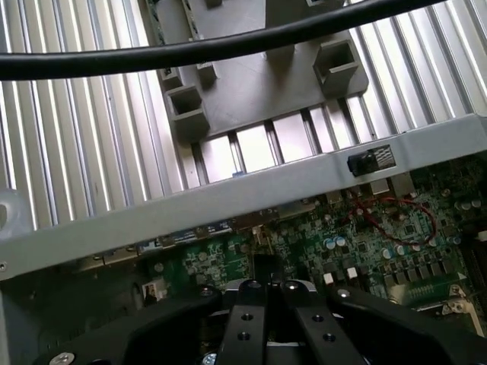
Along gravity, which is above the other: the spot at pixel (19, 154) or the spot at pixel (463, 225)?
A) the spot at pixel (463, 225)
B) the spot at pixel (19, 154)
A
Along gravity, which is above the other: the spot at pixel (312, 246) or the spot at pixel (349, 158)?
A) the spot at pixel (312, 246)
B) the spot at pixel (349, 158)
B
